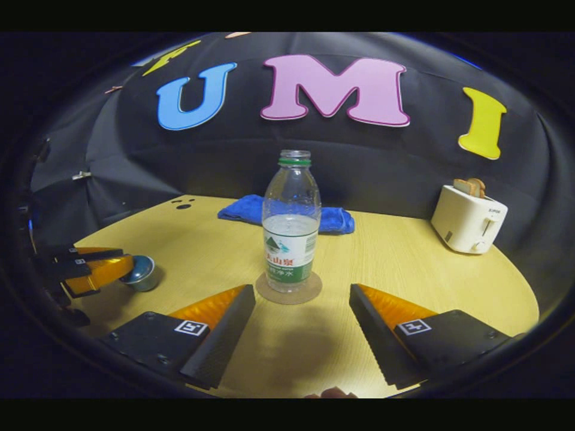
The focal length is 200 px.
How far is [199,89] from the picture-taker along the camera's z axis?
393mm

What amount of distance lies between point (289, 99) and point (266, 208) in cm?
36.7

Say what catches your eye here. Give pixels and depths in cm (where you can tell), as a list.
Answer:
- single round brown coaster (289, 299): 21.3 cm
- small round grey-blue teacup (142, 273)

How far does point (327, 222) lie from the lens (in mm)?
398

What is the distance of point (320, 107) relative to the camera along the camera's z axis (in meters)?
0.378

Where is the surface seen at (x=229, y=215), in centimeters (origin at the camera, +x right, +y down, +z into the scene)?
(-14.3, 0.0, 45.8)

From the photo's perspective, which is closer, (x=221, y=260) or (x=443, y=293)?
(x=443, y=293)

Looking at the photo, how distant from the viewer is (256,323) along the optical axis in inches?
6.94

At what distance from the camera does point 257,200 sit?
0.491m

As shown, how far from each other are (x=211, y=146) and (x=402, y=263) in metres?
0.587

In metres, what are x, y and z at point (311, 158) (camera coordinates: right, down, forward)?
(0.058, -0.165, 0.463)

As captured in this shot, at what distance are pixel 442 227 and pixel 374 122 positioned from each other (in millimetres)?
333

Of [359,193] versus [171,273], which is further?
[359,193]

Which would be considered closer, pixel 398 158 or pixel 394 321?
pixel 394 321

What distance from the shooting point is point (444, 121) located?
297mm

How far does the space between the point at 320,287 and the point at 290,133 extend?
396mm

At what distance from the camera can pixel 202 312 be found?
0.303ft

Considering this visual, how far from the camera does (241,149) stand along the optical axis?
1.617ft
